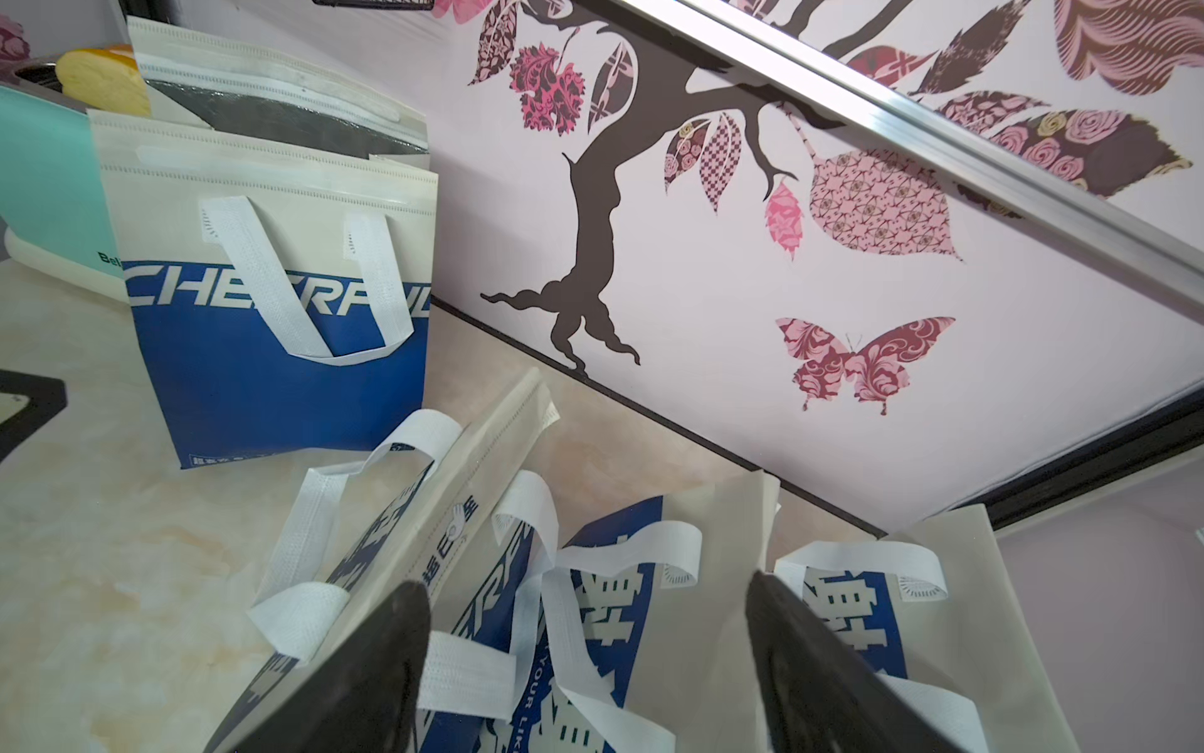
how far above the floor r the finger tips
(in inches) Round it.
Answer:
About 14 in
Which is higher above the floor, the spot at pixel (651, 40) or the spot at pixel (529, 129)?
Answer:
The spot at pixel (651, 40)
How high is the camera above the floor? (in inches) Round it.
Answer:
About 18 in
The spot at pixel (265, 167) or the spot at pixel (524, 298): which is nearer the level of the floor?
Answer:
The spot at pixel (524, 298)
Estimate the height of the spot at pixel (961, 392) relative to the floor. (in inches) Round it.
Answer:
About 9 in
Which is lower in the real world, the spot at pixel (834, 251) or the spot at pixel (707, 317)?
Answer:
The spot at pixel (707, 317)
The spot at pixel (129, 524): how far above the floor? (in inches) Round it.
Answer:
About 0 in
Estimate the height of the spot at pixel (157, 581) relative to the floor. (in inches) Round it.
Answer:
About 0 in
